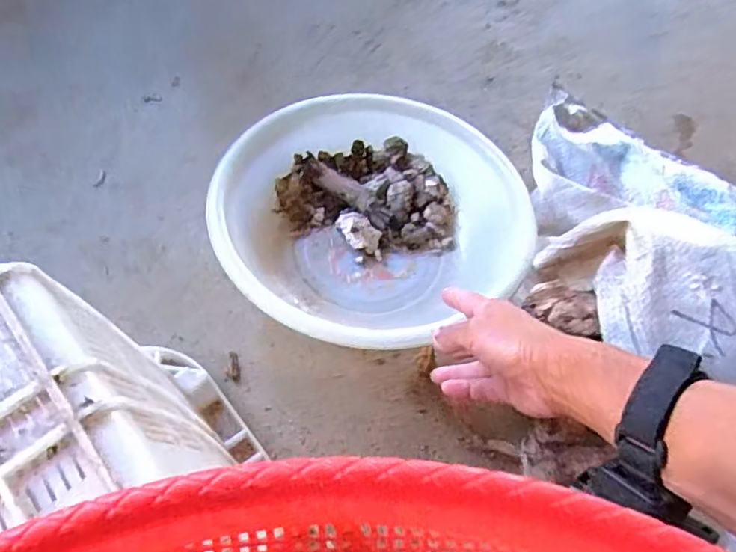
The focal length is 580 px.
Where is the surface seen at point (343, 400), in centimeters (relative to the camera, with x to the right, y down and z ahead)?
(-2.4, 12.1, 57.0)

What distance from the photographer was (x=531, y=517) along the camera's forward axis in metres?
0.192

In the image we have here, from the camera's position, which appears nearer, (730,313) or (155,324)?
(730,313)

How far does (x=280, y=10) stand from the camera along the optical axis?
31.79 inches

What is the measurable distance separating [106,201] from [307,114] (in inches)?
9.76

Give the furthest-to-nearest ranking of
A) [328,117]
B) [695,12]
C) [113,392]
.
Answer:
[695,12]
[328,117]
[113,392]

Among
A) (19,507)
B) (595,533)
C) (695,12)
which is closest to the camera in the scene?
(595,533)

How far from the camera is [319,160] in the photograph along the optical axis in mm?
668

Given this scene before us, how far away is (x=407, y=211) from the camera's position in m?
0.659

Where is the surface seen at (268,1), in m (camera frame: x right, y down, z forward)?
(-0.138, -0.383, 0.815)

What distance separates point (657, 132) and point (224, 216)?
59.2 cm

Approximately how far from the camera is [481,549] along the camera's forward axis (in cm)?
22.2

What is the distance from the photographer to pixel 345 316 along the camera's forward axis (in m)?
0.594

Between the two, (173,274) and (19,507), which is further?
(173,274)

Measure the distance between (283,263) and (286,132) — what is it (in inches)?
5.73

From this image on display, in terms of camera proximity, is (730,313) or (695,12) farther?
(695,12)

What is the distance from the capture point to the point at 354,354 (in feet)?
1.931

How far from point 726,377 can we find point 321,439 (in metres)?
0.337

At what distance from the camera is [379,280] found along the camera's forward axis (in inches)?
24.53

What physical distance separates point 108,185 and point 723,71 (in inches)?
33.16

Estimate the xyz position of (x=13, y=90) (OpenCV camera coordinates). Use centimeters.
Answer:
(-43.8, -22.9, 72.3)

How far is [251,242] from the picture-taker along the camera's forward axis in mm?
616

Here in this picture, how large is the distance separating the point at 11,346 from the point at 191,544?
135 mm
